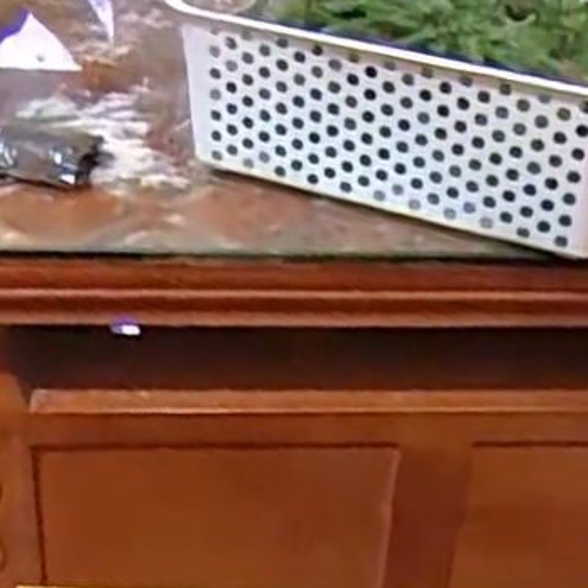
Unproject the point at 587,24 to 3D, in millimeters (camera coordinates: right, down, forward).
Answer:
(195, -179, 719)

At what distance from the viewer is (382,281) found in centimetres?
66.7

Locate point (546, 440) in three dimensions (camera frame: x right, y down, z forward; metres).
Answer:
(0.181, 0.104, 0.795)

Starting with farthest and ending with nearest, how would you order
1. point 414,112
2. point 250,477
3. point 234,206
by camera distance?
point 250,477, point 234,206, point 414,112

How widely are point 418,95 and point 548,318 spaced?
175mm

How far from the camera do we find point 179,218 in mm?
676

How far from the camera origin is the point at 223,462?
793 mm

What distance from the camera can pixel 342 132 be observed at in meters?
0.672

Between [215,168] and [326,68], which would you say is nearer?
[326,68]

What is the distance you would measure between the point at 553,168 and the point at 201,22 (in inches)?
9.06

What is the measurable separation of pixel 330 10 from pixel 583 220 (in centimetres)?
21.6

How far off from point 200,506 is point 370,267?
0.828 feet

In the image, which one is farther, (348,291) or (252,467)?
(252,467)

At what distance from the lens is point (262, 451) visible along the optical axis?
0.790 meters

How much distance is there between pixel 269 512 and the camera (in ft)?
2.651

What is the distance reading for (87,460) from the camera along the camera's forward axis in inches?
30.77

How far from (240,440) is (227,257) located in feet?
0.591

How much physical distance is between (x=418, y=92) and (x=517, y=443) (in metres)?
0.290

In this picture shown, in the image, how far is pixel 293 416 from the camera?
2.530ft

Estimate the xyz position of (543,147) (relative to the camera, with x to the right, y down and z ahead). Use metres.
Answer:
(0.142, -0.083, 0.619)

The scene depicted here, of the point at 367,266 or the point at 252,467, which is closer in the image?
the point at 367,266

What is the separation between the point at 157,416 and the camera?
765 millimetres

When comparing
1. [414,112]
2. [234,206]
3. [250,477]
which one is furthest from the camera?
[250,477]
